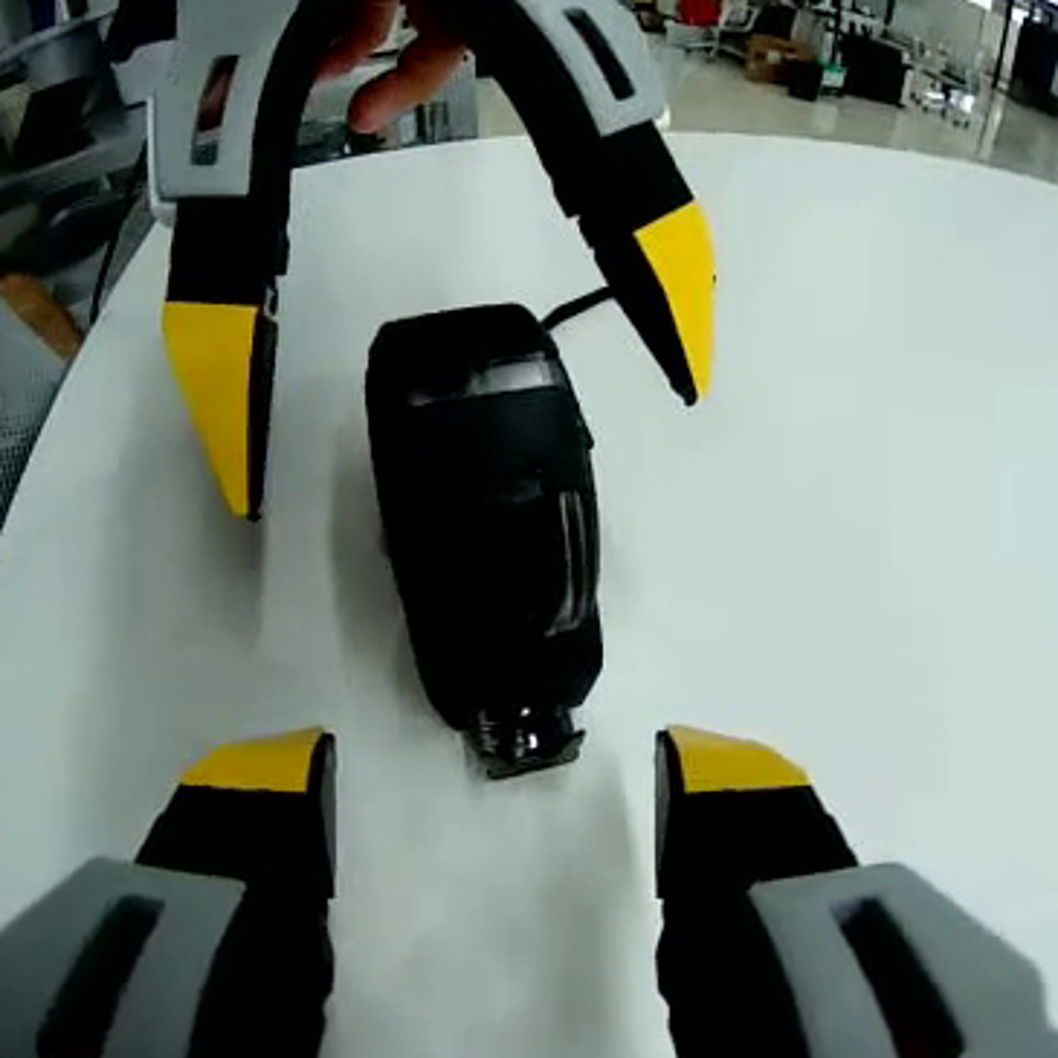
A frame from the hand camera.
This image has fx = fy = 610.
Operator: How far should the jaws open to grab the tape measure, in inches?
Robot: 1.6
